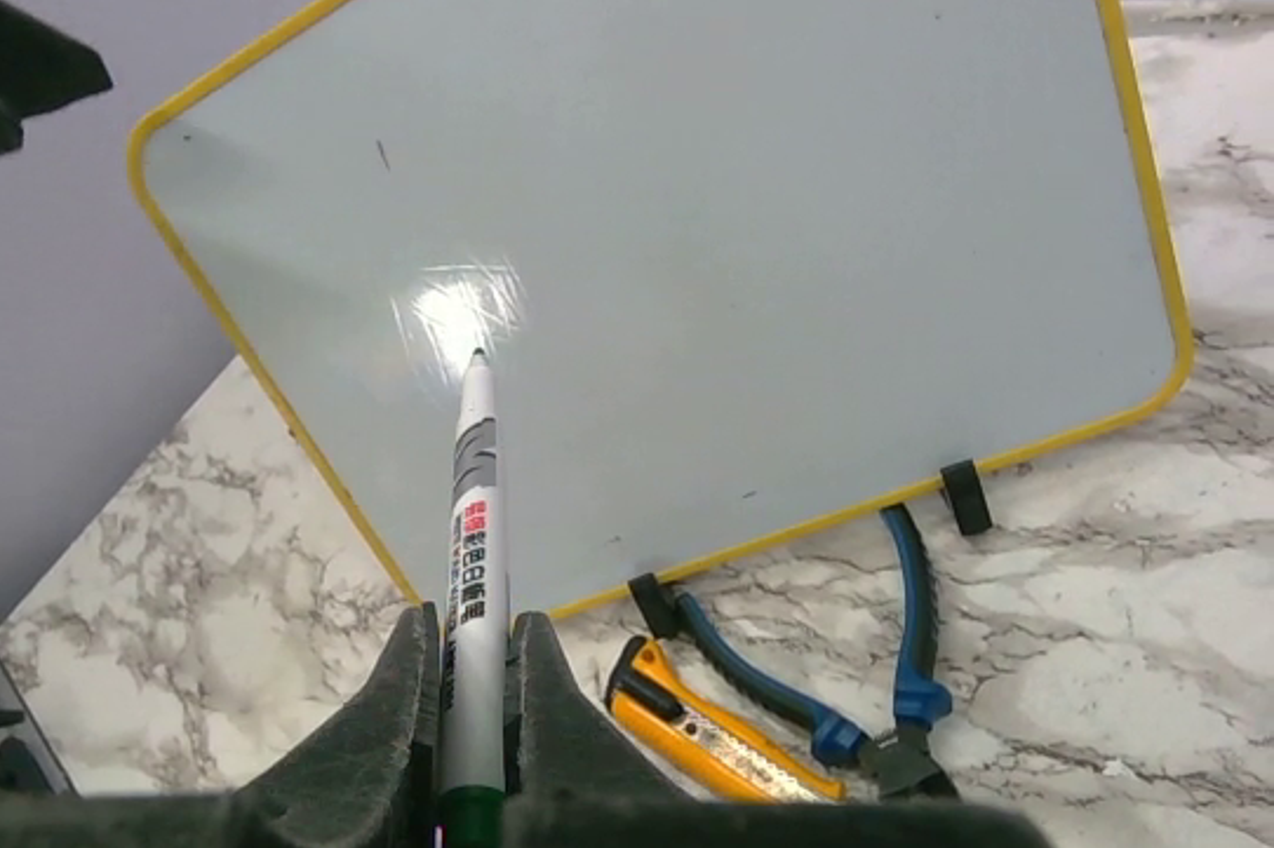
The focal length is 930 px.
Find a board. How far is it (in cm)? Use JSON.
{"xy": [790, 221], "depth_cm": 35.0}
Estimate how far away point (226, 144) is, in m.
0.365
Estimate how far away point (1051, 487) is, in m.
0.385
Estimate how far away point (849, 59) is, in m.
0.320
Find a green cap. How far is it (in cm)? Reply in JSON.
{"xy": [466, 809], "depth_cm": 10.6}
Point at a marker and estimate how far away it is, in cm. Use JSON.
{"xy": [478, 623], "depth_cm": 14.0}
